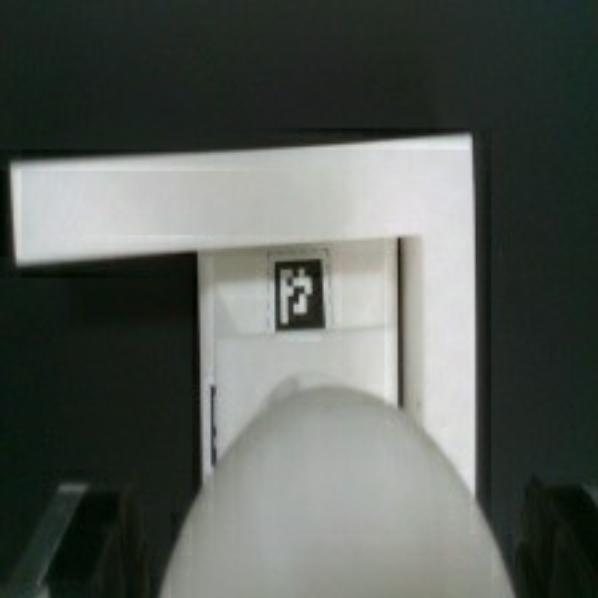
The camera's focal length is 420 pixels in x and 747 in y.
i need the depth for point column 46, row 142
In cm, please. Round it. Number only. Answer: 18
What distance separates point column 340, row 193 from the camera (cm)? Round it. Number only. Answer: 16
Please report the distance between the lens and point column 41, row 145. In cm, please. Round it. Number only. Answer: 18
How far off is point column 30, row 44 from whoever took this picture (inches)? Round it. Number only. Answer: 7
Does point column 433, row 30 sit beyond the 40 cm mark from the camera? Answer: no
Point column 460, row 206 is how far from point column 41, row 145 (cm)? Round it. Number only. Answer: 17
